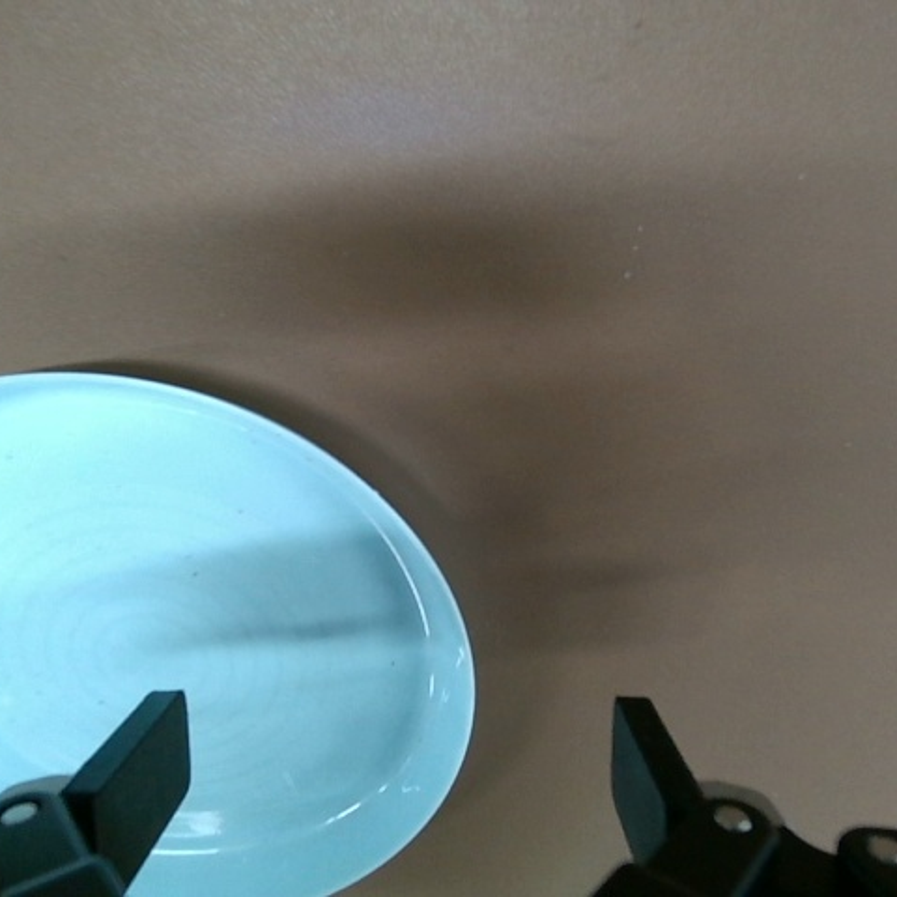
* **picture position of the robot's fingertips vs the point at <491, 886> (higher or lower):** higher
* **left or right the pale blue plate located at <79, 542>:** left
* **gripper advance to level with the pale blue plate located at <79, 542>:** 3.7 centimetres
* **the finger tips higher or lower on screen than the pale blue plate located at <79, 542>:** lower
